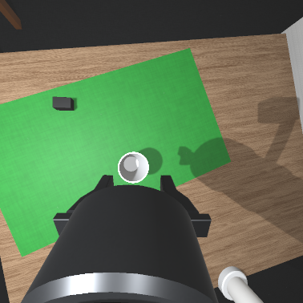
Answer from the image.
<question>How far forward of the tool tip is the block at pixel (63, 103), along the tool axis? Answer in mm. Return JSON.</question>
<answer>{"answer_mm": 257}</answer>
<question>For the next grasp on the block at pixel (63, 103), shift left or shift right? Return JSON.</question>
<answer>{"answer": "left"}</answer>
